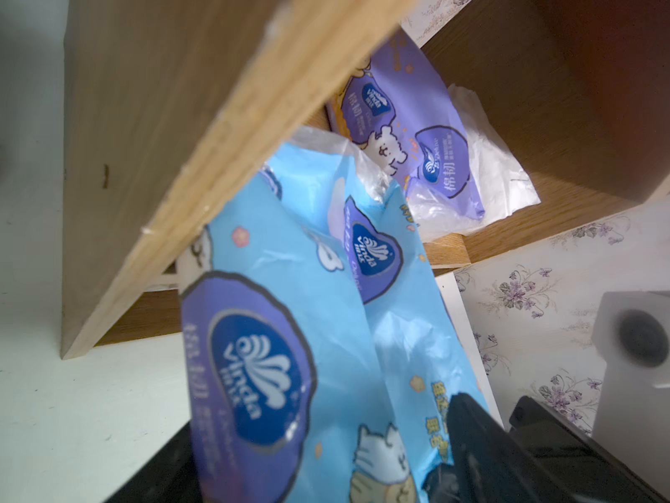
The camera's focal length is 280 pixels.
range offset point (x=465, y=99) behind point (x=307, y=423) = 0.179 m.
point (x=247, y=474) depth from viewpoint = 0.058 m.
point (x=486, y=455) vs point (x=653, y=434) farther = Point (x=653, y=434).
point (x=272, y=237) depth = 0.074 m.
point (x=404, y=240) camera depth = 0.137 m.
